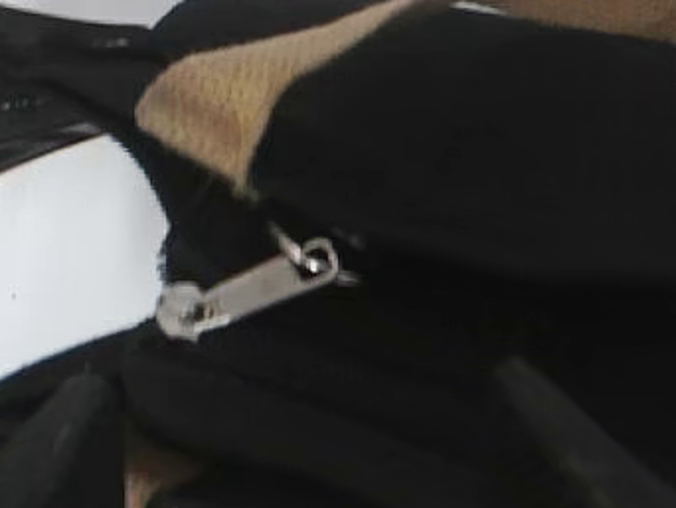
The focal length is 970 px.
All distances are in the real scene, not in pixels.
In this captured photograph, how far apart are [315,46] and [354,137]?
21 millimetres

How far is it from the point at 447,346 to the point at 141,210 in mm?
230

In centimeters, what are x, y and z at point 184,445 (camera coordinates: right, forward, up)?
(-2.8, 17.8, -3.5)

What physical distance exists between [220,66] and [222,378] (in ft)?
0.184

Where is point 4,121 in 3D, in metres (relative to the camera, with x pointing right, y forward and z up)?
(-0.070, 0.202, 0.028)

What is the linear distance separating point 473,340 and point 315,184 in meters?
0.038

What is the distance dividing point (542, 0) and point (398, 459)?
0.163m

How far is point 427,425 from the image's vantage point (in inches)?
6.35

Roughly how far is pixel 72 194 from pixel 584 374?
271 mm

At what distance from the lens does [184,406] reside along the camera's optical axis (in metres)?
0.174

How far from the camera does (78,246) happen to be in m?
0.382

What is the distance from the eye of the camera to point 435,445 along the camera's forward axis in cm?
16.0

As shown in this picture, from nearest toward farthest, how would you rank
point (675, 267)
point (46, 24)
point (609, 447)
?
point (609, 447), point (675, 267), point (46, 24)

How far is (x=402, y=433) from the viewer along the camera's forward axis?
0.531 feet

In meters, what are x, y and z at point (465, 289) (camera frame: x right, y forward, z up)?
(0.022, 0.167, -0.006)

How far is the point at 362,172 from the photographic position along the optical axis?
171 millimetres

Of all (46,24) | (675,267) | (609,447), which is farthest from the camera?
(46,24)

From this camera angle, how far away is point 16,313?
0.392 metres

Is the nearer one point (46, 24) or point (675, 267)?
point (675, 267)

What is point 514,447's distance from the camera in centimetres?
10.3

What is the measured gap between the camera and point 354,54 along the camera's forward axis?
0.186m
